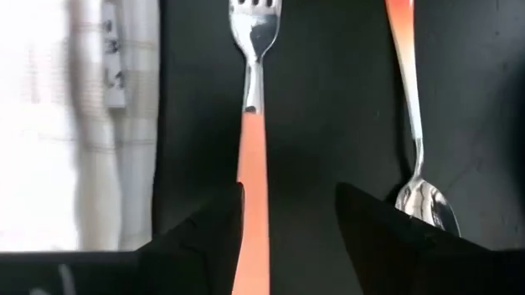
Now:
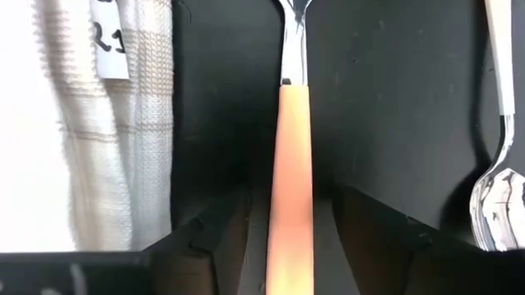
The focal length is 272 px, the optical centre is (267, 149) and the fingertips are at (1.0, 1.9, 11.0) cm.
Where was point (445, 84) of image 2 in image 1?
[371, 113]
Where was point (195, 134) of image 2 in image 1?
[174, 148]
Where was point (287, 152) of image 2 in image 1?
[249, 165]
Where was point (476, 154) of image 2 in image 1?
[399, 168]
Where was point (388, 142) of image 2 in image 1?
[332, 157]
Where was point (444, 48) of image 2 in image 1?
[368, 86]
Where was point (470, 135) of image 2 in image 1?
[394, 153]
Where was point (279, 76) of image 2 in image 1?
[241, 105]
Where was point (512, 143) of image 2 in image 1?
[422, 160]
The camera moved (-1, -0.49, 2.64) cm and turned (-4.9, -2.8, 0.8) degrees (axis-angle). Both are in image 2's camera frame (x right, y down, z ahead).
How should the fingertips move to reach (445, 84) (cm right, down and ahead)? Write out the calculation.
In image 1: (371, 113)
Lens distortion: small
With the camera's turn undone = (371, 113) rotated by (4.9, 2.8, -0.8) degrees = (388, 86)
Parallax in x = 388 − 445 = -57 px
Pixels from centre = 388 − 267 = 121 px
Depth = (focal length × move right − pixels from centre × move ahead) / parallax = (272 × (-1) − 121 × 2.64) / (-57) = (-272 − 319.44) / (-57) = -591.44 / (-57) = 10.4 cm
Right of the camera = (x − centre x) × depth / focal length = (445 − 267) × 10.4 / 272 = 6.8 cm
Down from the camera = (y − centre y) × depth / focal length = (84 − 149) × 10.4 / 272 = -2.5 cm
From the fingertips = (right, down, depth) − fingertips = (6.8, -2.5, 10.4) − (1.0, 1.9, 11.0) = (5.8, -4.4, -0.6) cm
Between the fingers? no
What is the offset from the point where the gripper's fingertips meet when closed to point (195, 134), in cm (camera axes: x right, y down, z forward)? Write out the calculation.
In image 1: (174, 148)
Lens distortion: small
With the camera's turn undone = (174, 148) rotated by (4.9, 2.8, -0.8) degrees = (188, 126)
Parallax in y = 126 − 134 = -8 px, too small to triangulate
Depth ≈ 9.7 cm
Right of the camera = (x − centre x) × depth / focal length = (195 − 267) × 9.7 / 272 = -2.6 cm
Down from the camera = (y − centre y) × depth / focal length = (134 − 149) × 9.7 / 272 = -0.5 cm
From the fingertips = (right, down, depth) − fingertips = (-2.6, -0.5, 9.7) − (1.0, 1.9, 11.0) = (-3.6, -2.4, -1.3) cm
Between the fingers? no
